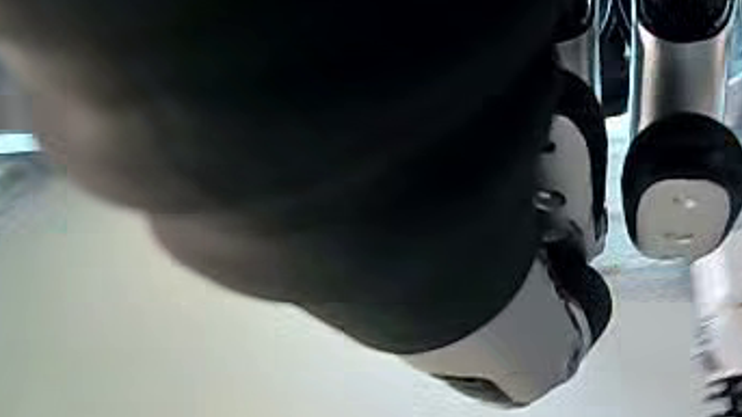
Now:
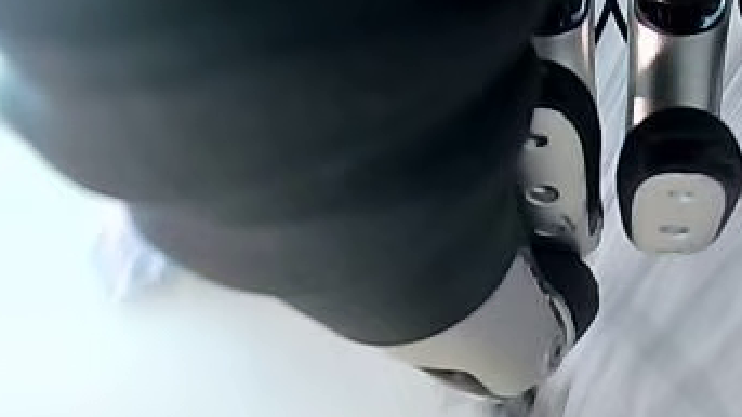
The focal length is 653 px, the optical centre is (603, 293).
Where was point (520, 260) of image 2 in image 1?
on the gripper
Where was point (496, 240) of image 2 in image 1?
on the gripper
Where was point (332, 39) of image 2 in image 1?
on the gripper
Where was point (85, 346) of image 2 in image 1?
hidden
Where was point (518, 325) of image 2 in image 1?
moved
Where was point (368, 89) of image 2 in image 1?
on the gripper
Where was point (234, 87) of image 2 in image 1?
on the gripper
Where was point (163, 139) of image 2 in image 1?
on the gripper
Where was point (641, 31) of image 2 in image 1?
on the gripper
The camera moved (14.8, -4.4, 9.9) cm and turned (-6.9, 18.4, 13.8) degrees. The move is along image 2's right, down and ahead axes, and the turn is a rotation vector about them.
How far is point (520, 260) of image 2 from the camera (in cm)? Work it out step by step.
Match in image 1: it moves with the camera, so can't triangulate
Depth ≈ 11.2 cm
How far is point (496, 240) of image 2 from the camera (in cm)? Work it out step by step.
Match in image 1: it moves with the camera, so can't triangulate
Depth ≈ 10.0 cm
